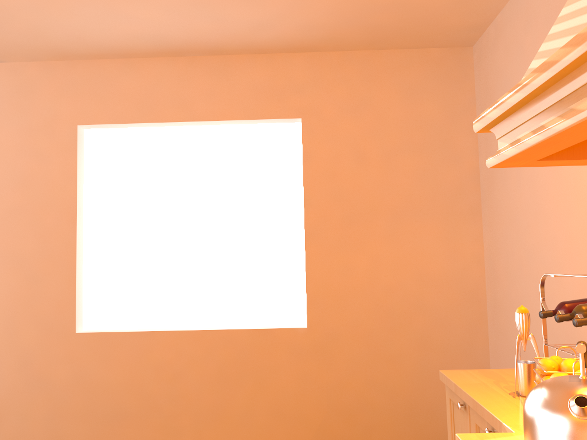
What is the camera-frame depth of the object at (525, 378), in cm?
163.4
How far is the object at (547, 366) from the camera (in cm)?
146.1
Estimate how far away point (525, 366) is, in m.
1.611
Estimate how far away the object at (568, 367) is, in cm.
142.9
